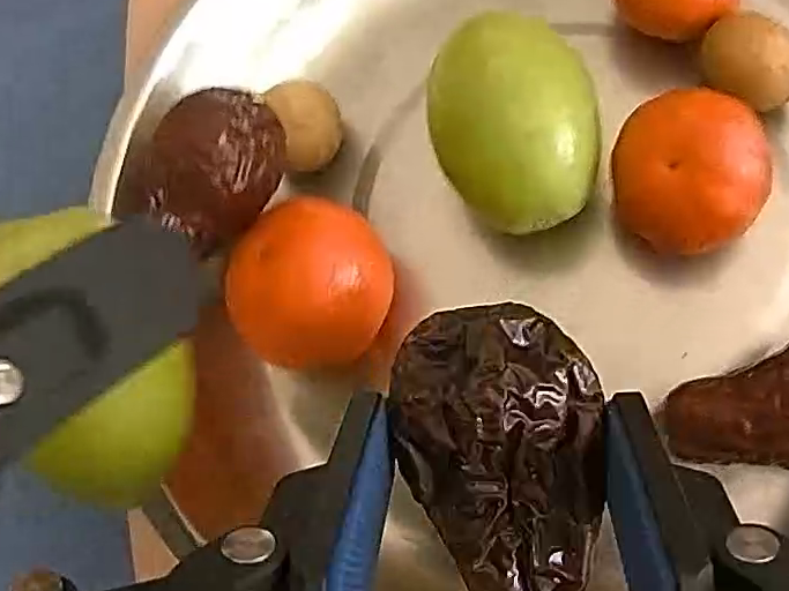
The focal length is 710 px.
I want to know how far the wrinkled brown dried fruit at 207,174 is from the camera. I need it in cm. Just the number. 14.5
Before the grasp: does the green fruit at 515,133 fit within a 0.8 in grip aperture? No.
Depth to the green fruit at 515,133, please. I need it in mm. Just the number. 145
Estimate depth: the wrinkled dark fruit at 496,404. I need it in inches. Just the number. 4.1
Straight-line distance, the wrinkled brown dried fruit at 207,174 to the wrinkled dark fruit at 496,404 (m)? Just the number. 0.083
